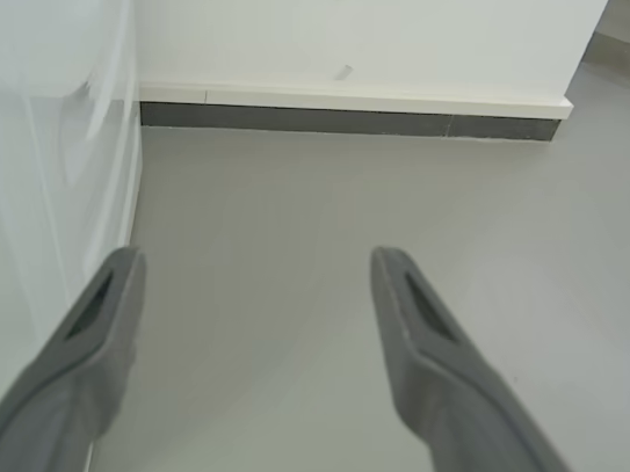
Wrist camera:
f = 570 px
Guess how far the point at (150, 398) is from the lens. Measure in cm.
~55.9cm

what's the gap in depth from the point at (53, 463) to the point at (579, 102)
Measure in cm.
~107.0cm

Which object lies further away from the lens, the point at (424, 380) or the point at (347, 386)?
the point at (347, 386)

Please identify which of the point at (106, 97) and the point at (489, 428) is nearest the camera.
the point at (489, 428)

